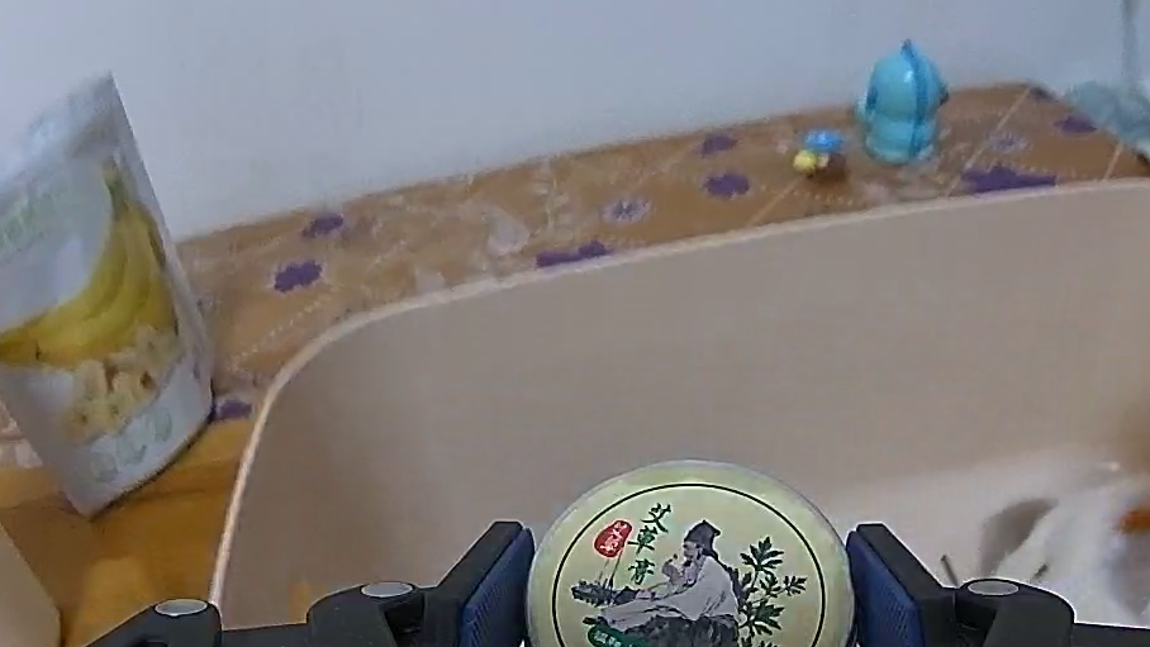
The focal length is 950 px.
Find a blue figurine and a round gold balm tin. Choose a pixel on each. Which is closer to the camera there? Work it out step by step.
Blue figurine: pixel (904, 105), depth: about 53.3 cm
Round gold balm tin: pixel (689, 612), depth: about 12.7 cm
Comparison: 12.7 < 53.3
Answer: round gold balm tin
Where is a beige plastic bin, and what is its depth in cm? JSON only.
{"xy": [822, 301], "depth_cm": 27.9}
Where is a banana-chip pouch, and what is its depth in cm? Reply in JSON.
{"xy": [88, 301], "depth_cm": 33.3}
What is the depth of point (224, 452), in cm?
37.7
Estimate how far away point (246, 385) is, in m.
0.416
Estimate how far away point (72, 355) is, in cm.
32.8
